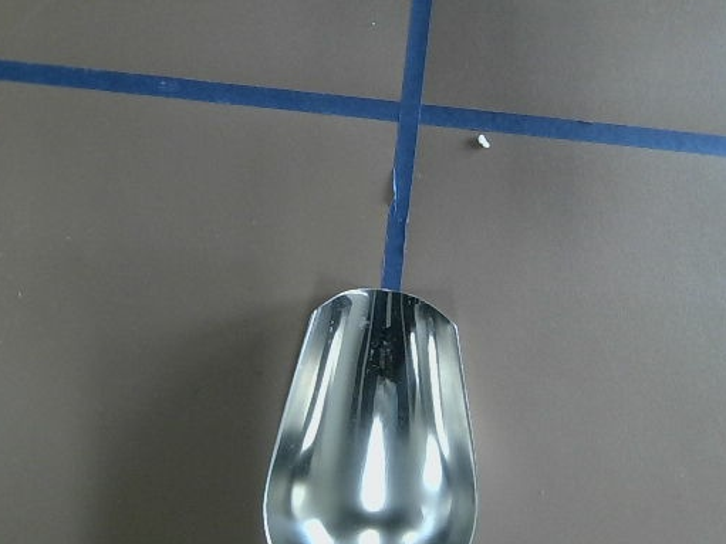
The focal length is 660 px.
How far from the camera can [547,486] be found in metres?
0.334

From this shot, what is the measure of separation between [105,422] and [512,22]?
11.27 inches

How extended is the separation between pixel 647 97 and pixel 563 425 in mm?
171

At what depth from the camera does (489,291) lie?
33.2 centimetres

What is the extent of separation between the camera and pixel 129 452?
1.090 feet

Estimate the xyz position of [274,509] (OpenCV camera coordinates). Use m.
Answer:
(-0.041, 0.110, 0.301)

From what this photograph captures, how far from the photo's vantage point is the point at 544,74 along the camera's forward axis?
1.084ft

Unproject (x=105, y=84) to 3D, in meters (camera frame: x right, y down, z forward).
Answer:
(-0.127, -0.093, 0.329)

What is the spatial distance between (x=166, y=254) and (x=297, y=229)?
6.7 centimetres

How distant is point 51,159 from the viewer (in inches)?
12.97

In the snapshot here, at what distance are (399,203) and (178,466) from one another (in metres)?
0.175

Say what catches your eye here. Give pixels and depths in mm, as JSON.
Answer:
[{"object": "empty metal scoop", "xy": [371, 453], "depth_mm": 307}]

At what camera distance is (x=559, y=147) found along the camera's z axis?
331 millimetres

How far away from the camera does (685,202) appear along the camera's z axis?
1.088 ft

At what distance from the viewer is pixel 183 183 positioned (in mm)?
330
